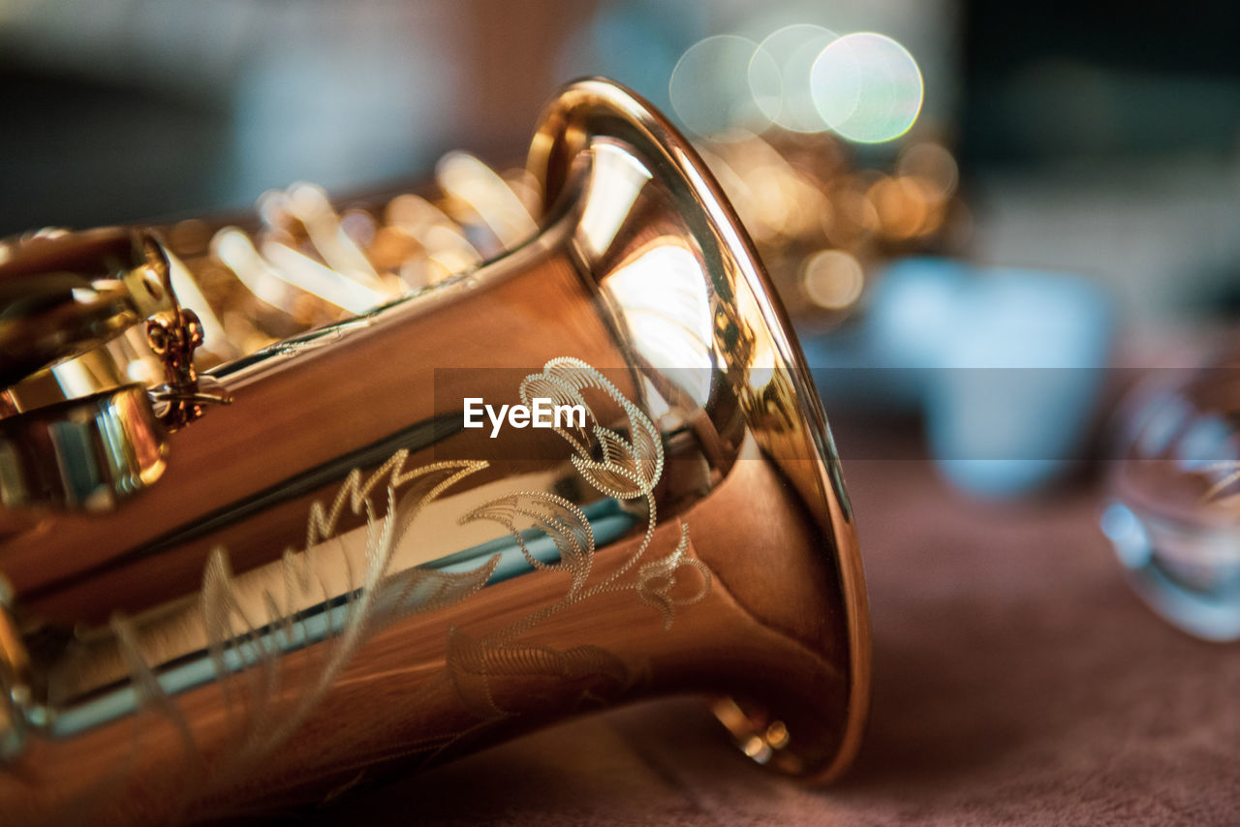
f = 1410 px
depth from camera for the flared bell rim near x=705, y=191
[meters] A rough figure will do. The camera is 0.23m from the flared bell rim near x=705, y=191.
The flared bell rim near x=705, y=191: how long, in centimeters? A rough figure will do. About 12cm, I think.
